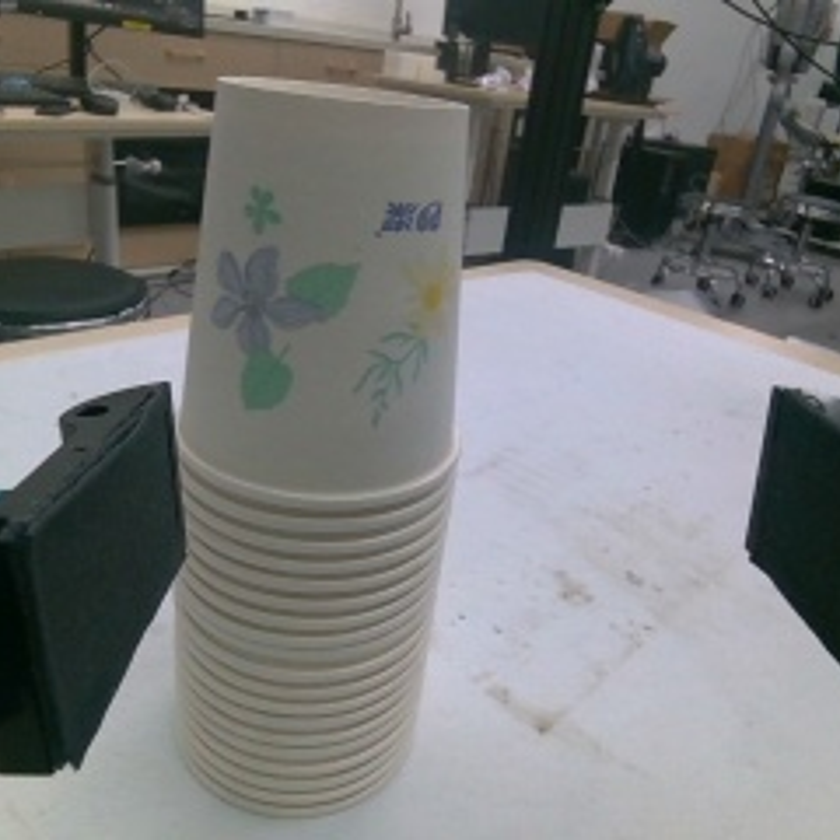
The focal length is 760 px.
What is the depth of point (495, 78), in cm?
256.1
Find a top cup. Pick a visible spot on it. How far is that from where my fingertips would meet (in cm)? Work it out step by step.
Where the fingertips would meet: at (463, 469), depth ≈ 11.4 cm
Top cup: at (320, 383), depth ≈ 15.4 cm
Ahead = object depth − fingertip depth = 15.4 − 11.4 = 4.0 cm
Right of the fingertips ≈ -2.6 cm
Down from the fingertips ≈ -1.5 cm
Distance = √(ahead² + right² + down²) = √(4.0² + (-2.6)² + (-1.5)²) = 5.0 cm
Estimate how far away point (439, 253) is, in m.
0.16
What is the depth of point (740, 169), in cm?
474.9
